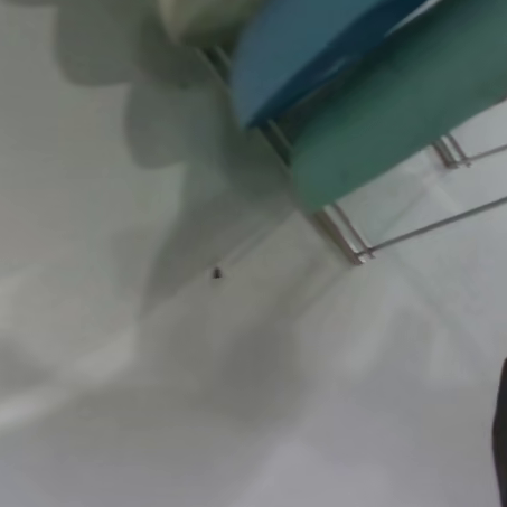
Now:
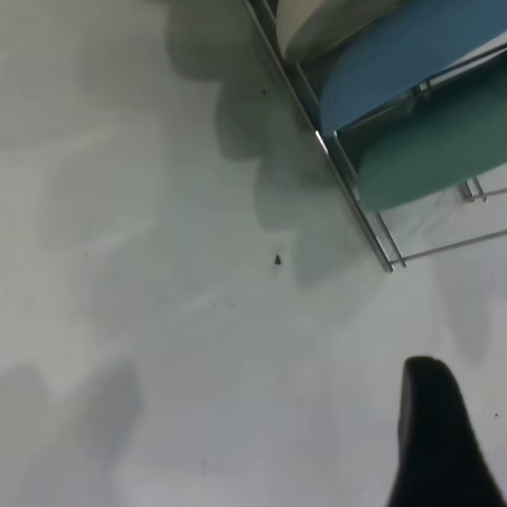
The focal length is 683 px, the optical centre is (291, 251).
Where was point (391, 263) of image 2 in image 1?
[358, 255]
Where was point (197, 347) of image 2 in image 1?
[128, 386]
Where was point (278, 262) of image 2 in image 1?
[217, 275]
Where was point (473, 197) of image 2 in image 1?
[456, 163]
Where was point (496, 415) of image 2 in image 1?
hidden
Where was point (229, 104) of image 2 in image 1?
[143, 105]
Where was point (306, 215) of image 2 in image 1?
[249, 217]
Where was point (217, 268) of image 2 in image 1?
[145, 293]
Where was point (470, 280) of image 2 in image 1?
[459, 259]
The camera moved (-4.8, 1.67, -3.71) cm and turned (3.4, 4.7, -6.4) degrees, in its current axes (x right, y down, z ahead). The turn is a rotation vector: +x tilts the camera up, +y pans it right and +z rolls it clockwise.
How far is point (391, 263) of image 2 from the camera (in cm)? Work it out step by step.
Same point in image 1: (358, 255)
Lens distortion: small
Without the rotation = (358, 255) rotated by (-3.4, -4.7, 6.4) degrees = (299, 300)
Parallax in x = 299 - 391 = -92 px
Pixels from centre = 299 - 291 = 8 px
Depth = (focal length * move right - pixels from centre * move ahead) / parallax = (683 * (-4.8) - 8 * (-3.71)) / (-92) = (-3278.4 - (-29.68)) / (-92) = -3248.72 / (-92) = 35.3 cm
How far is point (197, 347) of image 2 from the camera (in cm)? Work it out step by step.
Same point in image 1: (128, 386)
Lens distortion: small
Without the rotation = (128, 386) rotated by (-3.4, -4.7, 6.4) degrees = (48, 409)
Parallax in x = 48 - 197 = -149 px
Pixels from centre = 48 - 291 = -243 px
Depth = (focal length * move right - pixels from centre * move ahead) / parallax = (683 * (-4.8) - (-243) * (-3.71)) / (-149) = (-3278.4 - 901.53) / (-149) = -4179.93 / (-149) = 28.1 cm
